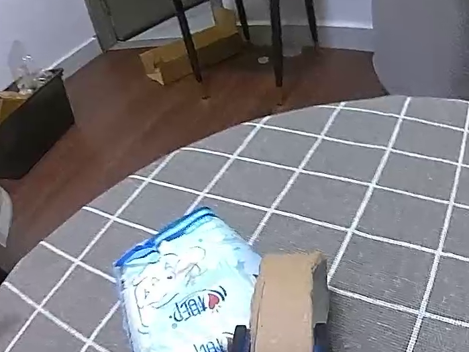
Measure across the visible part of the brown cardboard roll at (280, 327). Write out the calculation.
Actual span: about 1.7 cm
Edges: (250, 326), (312, 330)
Apparent span = sqrt((312 - 250)^2 + (330 - 326)^2) = 62 px
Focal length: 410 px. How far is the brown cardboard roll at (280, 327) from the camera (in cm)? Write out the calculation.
Distance = focal length * actual span / apparent span = 410 * 1.7 / 62 = 11.2 cm
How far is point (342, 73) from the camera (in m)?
1.372
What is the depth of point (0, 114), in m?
1.158
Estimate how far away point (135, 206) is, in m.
0.219
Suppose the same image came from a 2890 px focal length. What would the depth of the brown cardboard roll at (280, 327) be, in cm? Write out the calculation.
Distance = focal length * actual span / apparent span = 2890 * 1.7 / 62 = 79.2 cm
